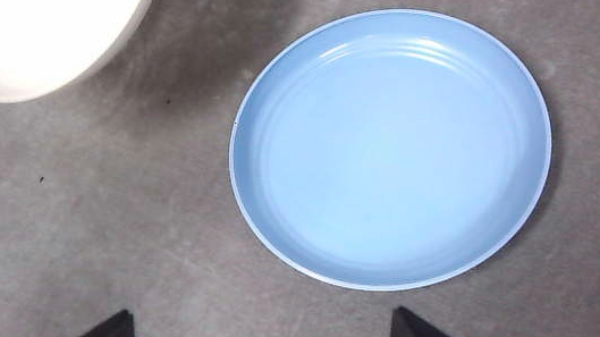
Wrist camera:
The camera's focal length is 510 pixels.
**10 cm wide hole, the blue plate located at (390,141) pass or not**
No.

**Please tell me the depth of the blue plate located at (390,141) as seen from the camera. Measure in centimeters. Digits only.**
34.7

